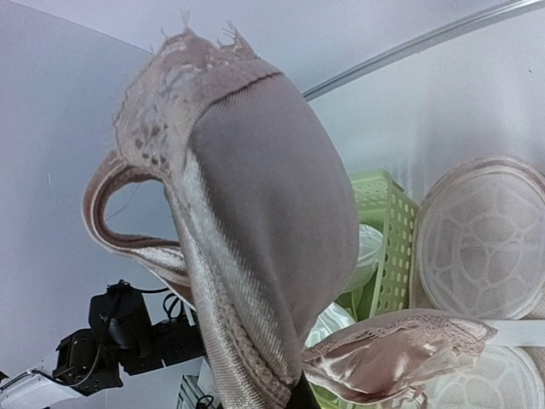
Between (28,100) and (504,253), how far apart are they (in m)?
0.842

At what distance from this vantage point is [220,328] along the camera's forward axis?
0.219ft

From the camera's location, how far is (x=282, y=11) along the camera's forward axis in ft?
1.440

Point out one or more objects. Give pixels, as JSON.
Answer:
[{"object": "bra", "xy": [272, 213]}]

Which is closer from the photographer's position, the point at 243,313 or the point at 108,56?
the point at 243,313

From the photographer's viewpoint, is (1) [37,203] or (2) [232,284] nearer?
(2) [232,284]

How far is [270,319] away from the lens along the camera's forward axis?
0.068 meters

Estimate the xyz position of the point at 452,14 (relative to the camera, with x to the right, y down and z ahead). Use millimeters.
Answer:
(287, -294, 322)

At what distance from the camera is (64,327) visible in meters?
0.495

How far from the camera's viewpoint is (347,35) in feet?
1.488

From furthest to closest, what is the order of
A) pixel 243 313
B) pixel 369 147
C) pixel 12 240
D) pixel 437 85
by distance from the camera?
pixel 12 240 → pixel 369 147 → pixel 437 85 → pixel 243 313

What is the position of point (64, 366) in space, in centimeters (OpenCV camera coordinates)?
(-25.1, 20.1, 26.5)

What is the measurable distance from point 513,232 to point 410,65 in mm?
300

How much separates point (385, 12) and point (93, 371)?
0.653 meters

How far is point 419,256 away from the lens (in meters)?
0.270

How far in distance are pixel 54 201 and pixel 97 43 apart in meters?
0.393

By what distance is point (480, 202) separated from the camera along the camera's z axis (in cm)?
22.6

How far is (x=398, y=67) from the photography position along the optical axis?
0.403 meters
